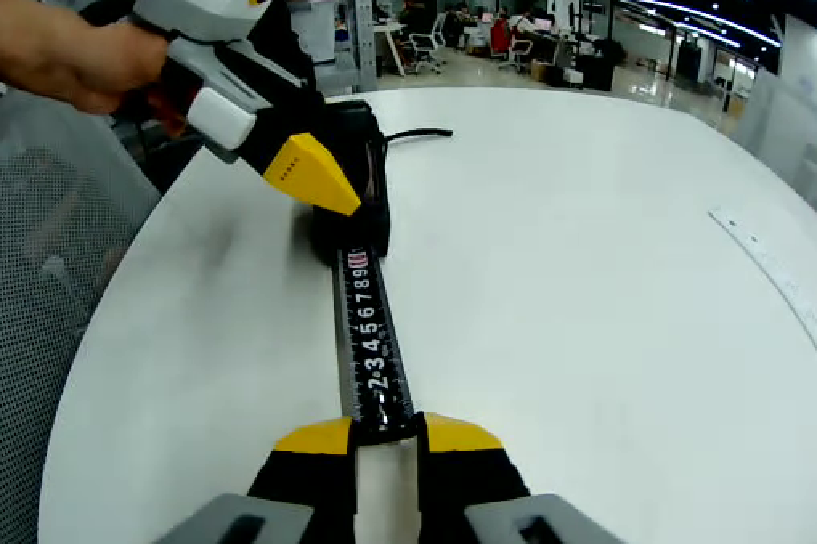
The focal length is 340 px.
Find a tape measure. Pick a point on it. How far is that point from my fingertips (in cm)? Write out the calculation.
Where the fingertips would meet: pixel (402, 412), depth ≈ 12.5 cm
Tape measure: pixel (376, 393), depth ≈ 12.2 cm
Ahead = object depth - fingertip depth = 12.2 - 12.5 = -0.3 cm
Right of the fingertips ≈ -1.0 cm
Down from the fingertips ≈ -1.0 cm
Straight-line distance = sqrt(ahead^2 + right^2 + down^2) = sqrt((-0.3)^2 + (-1.0)^2 + (-1.0)^2) = 1.4 cm
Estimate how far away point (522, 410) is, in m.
0.132
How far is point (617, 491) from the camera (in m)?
0.094
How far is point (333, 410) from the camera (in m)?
0.138
